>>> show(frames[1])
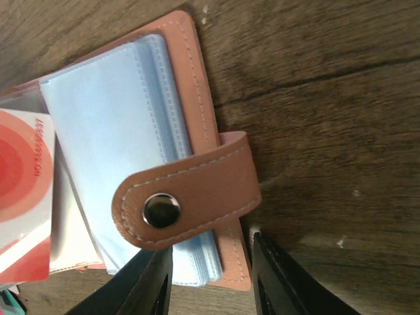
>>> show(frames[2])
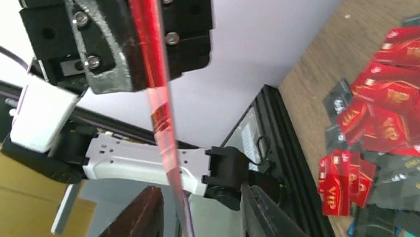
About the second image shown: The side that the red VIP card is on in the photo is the right.
